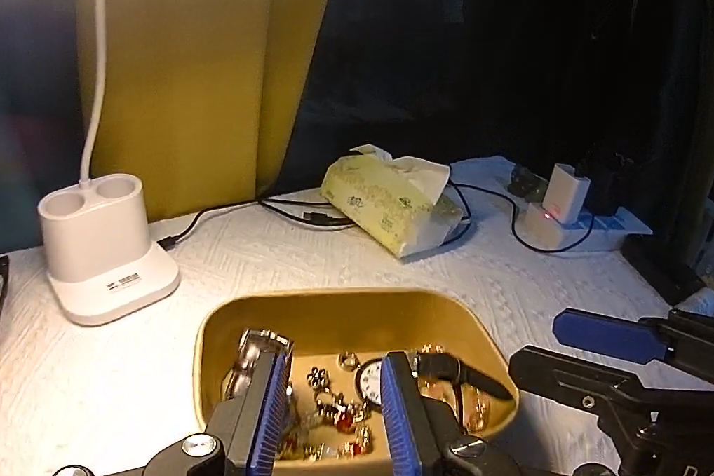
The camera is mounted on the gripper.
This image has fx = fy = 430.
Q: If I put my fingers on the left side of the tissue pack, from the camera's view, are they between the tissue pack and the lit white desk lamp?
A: Yes.
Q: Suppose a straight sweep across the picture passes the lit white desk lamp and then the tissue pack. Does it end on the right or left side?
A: Right.
